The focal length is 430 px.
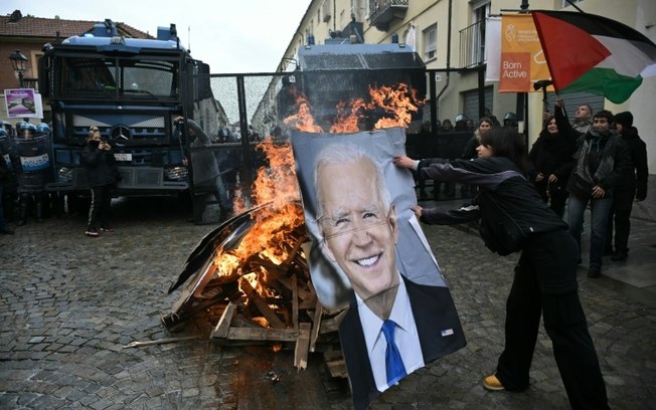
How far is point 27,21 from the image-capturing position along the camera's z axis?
128 feet

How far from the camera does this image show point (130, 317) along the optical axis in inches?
190

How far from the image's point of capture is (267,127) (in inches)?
364

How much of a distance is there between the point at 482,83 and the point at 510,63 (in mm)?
1454

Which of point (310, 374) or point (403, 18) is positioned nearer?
point (310, 374)

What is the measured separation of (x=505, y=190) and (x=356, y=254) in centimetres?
109

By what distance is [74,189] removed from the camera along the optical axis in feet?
31.7

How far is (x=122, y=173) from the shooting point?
9945 millimetres

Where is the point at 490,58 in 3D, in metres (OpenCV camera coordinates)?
(3.33, -3.00, 8.74)

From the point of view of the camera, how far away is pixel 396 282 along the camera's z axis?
107 inches

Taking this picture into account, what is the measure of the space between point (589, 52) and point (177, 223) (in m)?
8.87

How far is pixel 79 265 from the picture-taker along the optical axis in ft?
22.5

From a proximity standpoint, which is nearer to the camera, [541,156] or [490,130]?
[490,130]

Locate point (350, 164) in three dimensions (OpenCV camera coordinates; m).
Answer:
(0.15, -0.27, 2.81)

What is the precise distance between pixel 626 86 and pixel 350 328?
4.43 meters

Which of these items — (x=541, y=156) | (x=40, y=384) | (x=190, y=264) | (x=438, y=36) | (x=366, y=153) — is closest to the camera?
(x=366, y=153)

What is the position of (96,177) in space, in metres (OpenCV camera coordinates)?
(-4.94, -0.59, 9.08)

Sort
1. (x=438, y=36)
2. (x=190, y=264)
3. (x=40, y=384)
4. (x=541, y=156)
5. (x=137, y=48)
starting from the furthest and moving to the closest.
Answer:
(x=438, y=36) → (x=137, y=48) → (x=541, y=156) → (x=190, y=264) → (x=40, y=384)

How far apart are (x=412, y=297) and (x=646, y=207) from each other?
26.8ft

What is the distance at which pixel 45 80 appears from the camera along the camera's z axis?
950 cm

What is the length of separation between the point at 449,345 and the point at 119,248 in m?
6.96

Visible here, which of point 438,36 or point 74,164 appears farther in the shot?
point 438,36

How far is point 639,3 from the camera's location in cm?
865
